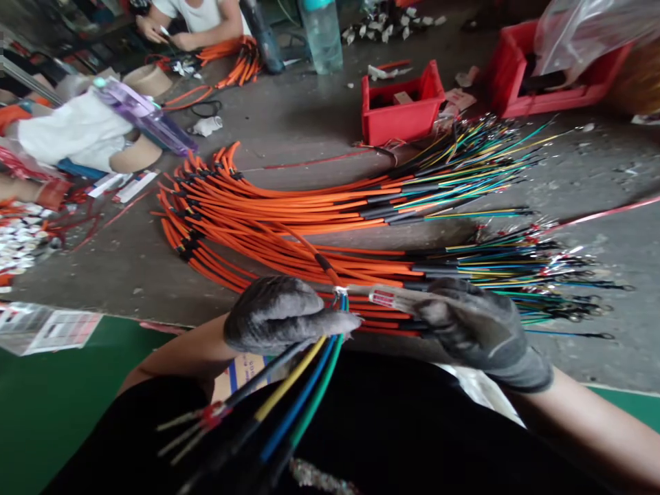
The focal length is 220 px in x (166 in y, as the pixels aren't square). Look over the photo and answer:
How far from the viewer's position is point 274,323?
0.144 metres

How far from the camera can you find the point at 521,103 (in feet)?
1.567

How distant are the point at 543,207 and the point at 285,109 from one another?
31.23 inches

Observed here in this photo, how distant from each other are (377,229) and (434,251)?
0.120m

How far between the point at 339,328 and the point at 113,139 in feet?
3.366

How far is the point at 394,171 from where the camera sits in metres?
0.504

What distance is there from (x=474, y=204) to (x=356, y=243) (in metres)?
0.247

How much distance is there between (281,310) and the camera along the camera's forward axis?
5.42 inches

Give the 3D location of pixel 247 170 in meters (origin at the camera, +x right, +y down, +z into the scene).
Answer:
(-0.251, -0.308, 0.625)

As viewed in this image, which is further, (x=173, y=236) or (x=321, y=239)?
(x=173, y=236)

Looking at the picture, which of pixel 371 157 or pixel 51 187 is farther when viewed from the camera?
pixel 51 187

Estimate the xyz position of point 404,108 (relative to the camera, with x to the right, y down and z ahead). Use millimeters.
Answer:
(150, -382, 466)

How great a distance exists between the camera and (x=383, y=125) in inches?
19.85

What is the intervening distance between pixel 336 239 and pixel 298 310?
340mm

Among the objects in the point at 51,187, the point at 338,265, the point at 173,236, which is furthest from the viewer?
the point at 51,187

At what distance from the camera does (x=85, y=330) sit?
131.8 cm

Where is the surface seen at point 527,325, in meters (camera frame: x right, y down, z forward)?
(0.288, 0.152, 0.350)

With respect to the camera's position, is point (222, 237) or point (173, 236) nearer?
point (222, 237)

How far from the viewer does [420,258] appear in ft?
1.345

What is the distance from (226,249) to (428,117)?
601 mm

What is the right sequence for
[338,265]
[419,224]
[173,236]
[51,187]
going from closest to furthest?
[338,265] → [419,224] → [173,236] → [51,187]

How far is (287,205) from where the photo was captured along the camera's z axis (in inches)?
18.83

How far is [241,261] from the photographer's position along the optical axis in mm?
488
